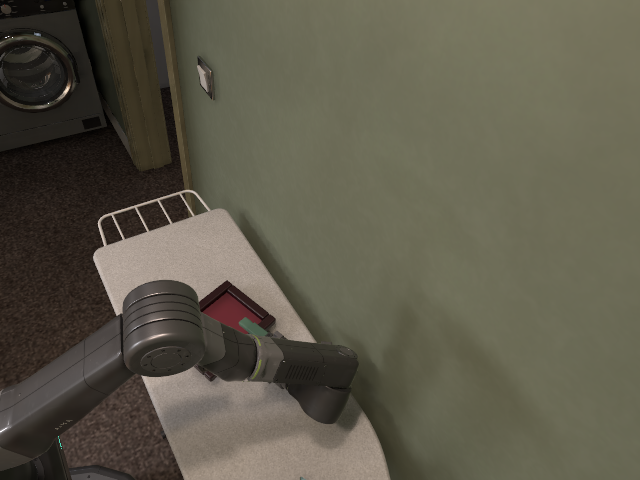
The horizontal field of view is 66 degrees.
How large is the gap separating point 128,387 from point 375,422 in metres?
1.208

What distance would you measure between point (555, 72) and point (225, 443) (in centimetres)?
86.8

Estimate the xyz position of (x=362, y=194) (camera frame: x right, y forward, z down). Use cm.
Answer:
(7.3, 83.6, -7.8)

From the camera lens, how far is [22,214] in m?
2.481

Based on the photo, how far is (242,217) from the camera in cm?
145.9

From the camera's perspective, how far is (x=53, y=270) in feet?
7.452

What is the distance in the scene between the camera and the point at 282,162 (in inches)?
42.28

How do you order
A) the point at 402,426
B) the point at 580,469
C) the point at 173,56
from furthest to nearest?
the point at 173,56 → the point at 402,426 → the point at 580,469

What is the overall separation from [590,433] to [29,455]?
2.513 feet

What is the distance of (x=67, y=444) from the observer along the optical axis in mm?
1772

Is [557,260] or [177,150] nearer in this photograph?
[557,260]

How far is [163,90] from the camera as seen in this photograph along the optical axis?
3347mm

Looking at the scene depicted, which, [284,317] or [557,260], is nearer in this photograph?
[557,260]

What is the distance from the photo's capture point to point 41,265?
2284mm

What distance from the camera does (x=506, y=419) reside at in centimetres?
71.0

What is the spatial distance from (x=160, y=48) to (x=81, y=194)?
116.5 cm

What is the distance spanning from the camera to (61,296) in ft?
7.160

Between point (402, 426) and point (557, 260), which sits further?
point (402, 426)

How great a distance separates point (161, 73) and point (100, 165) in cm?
87.9

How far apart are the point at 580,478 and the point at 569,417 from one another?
90 millimetres

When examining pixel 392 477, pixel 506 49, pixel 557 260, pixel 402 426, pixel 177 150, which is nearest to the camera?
pixel 506 49

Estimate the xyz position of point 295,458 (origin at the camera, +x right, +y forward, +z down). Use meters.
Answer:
(-0.049, 0.971, 0.434)

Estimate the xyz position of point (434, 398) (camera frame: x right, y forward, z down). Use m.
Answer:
(0.202, 0.864, 0.280)
